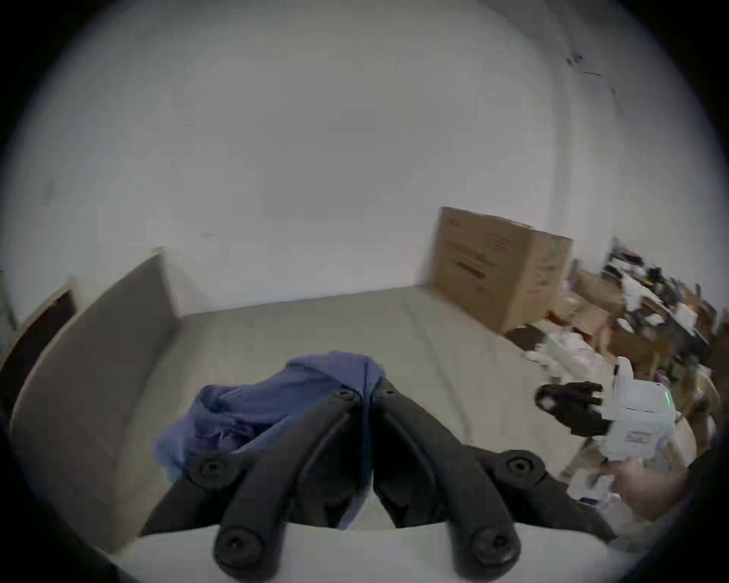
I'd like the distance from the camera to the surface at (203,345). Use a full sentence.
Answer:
Looking through the camera, the surface at (203,345) is about 27.9 in away.
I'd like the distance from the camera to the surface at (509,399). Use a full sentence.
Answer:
Looking through the camera, the surface at (509,399) is about 22.1 in away.
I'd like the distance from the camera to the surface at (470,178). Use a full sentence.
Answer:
Looking through the camera, the surface at (470,178) is about 44.5 in away.
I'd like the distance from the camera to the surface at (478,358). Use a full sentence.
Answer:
Looking through the camera, the surface at (478,358) is about 29.7 in away.
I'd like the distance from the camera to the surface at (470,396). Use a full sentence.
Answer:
Looking through the camera, the surface at (470,396) is about 23.3 in away.
